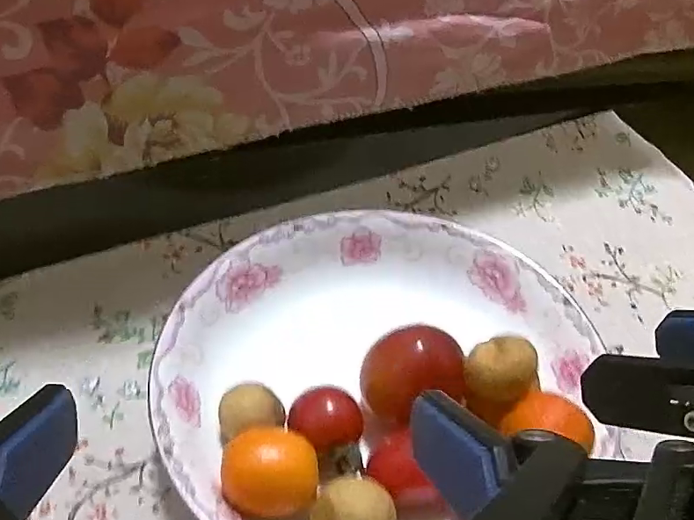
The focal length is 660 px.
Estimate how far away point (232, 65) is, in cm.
29.3
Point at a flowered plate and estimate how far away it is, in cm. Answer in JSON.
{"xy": [286, 311], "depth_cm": 29.4}
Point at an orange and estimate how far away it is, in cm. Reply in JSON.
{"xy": [266, 465], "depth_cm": 21.1}
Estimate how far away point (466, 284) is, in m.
0.29
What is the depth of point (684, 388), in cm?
12.6
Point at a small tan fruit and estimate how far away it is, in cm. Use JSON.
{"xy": [354, 513], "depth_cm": 20.2}
